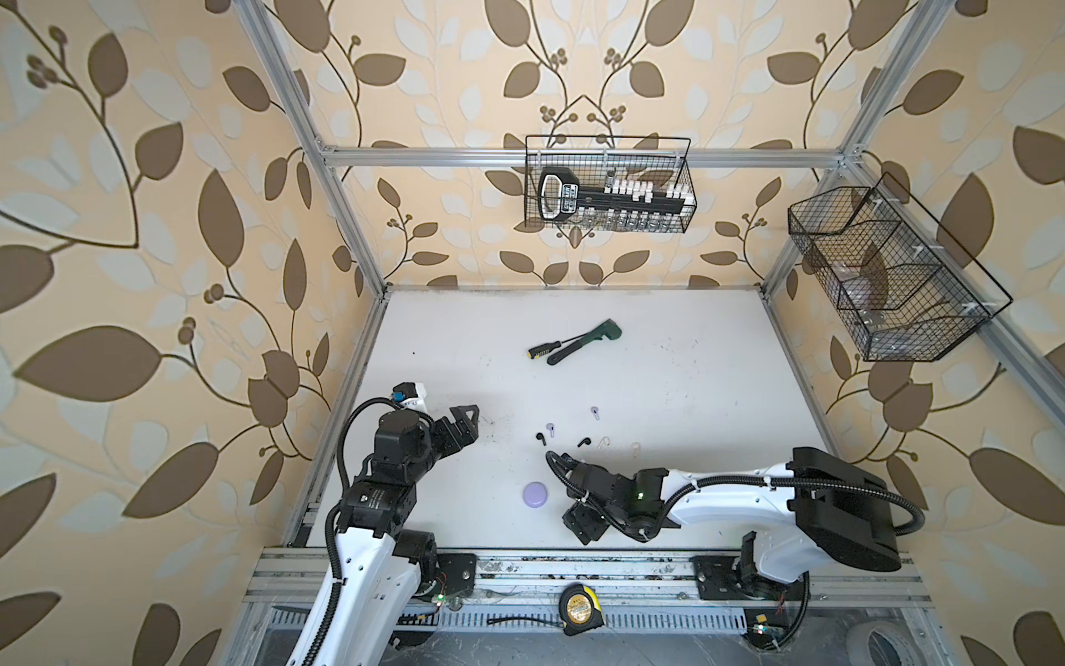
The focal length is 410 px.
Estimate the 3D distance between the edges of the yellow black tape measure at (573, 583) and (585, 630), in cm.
7.2
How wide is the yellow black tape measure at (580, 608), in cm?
7.4
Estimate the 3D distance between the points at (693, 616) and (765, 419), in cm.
45.6
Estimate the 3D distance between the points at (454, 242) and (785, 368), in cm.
94.4
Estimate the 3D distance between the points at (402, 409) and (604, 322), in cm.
62.6
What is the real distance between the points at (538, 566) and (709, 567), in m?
0.317
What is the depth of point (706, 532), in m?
0.800
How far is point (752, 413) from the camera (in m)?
0.970
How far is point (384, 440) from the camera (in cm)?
56.3
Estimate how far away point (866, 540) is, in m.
0.421
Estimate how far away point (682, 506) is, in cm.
54.6
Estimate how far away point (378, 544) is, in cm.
50.4
